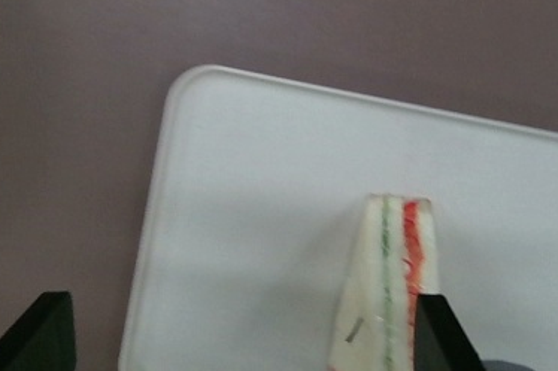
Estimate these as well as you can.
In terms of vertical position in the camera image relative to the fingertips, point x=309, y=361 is further down.
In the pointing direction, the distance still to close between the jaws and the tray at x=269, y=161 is 10.8 in.
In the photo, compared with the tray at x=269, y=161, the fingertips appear lower.
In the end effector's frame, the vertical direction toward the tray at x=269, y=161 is down.
